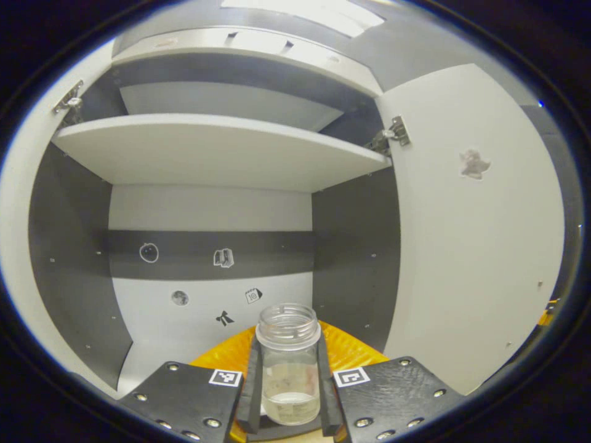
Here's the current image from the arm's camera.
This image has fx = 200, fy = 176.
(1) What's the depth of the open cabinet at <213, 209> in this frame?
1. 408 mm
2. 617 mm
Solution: 1
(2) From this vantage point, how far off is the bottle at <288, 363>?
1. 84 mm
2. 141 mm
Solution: 1
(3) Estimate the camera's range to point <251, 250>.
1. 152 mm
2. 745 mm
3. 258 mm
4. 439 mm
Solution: 4
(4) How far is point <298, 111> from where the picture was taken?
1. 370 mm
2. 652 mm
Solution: 1
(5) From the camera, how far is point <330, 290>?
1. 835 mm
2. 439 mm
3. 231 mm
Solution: 2
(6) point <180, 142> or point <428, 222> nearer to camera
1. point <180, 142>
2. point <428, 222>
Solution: 1
